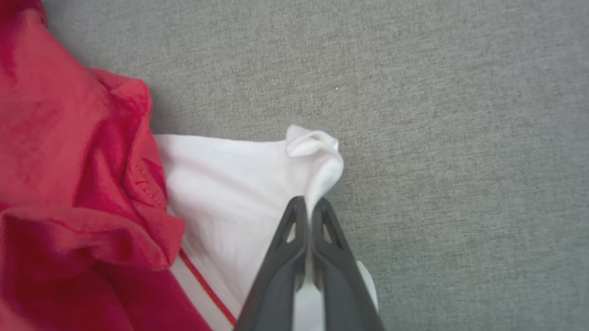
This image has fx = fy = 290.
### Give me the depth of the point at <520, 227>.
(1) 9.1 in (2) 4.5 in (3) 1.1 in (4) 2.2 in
(2) 4.5 in

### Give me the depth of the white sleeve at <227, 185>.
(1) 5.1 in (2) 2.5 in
(1) 5.1 in

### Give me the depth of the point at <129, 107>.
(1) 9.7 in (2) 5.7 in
(2) 5.7 in

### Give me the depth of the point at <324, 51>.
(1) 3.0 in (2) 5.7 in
(2) 5.7 in

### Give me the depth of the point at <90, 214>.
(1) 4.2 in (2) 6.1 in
(1) 4.2 in

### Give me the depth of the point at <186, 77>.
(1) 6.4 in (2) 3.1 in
(1) 6.4 in

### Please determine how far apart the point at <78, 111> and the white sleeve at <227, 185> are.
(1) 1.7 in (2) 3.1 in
(2) 3.1 in

